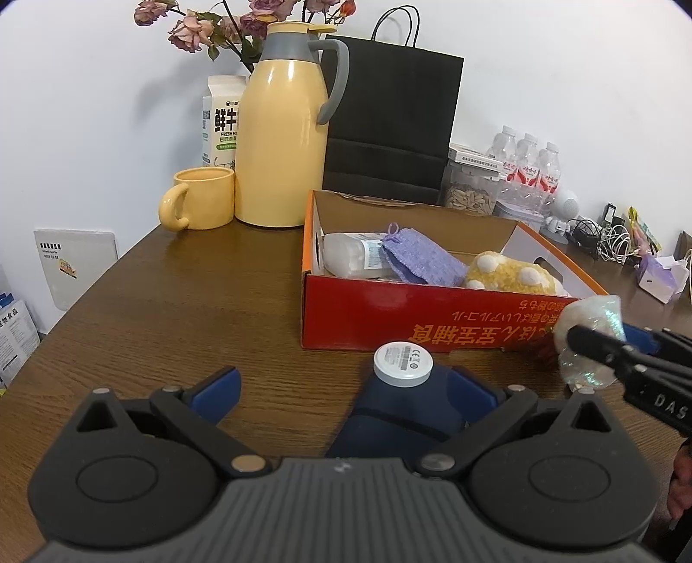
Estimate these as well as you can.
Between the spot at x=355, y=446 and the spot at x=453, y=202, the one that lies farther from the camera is the spot at x=453, y=202.
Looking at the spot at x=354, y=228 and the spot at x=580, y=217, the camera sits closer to the spot at x=354, y=228.
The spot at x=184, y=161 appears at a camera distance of 25.5 inches.
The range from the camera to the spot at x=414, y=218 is 17.3 inches.
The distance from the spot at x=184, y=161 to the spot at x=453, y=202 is 23.6 inches.
